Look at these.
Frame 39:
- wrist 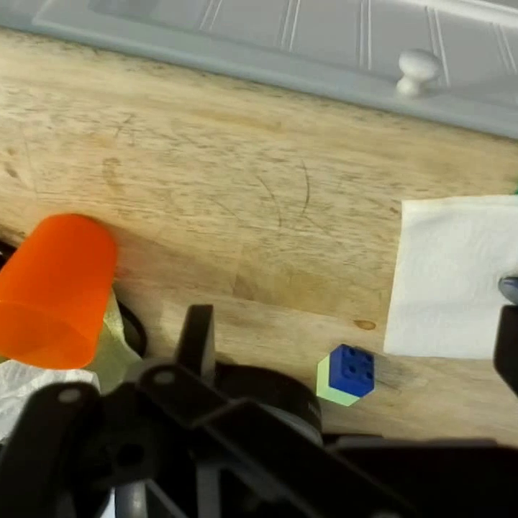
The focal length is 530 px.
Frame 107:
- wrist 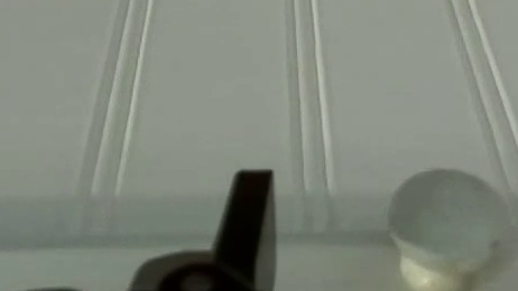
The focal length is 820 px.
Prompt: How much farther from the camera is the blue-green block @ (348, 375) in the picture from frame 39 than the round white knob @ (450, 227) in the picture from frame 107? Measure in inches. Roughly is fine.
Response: 10 inches

